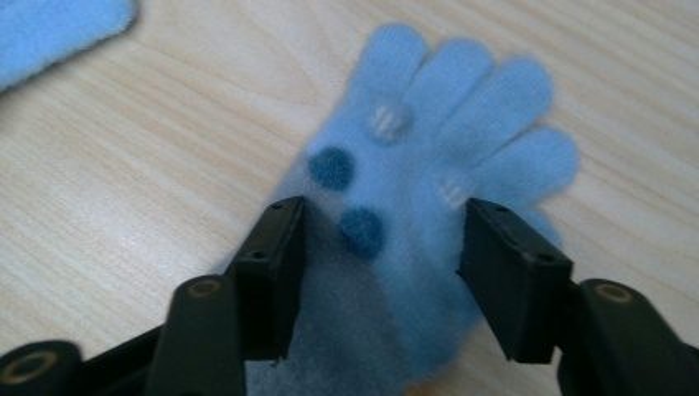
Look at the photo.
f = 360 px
Is point 225,378 less than 1 in from the camera? Answer yes or no.
No
Is point 226,187 less than 3 in from the camera? Answer yes or no.
No
Is point 427,119 less than 9 in from the camera? Answer yes or no.
Yes
Is point 472,96 less than 8 in from the camera? Answer yes or no.
Yes
Is point 93,342 less than 6 in from the camera? Answer yes or no.
Yes
Is point 157,284 less than 2 in from the camera? Answer yes or no.
No
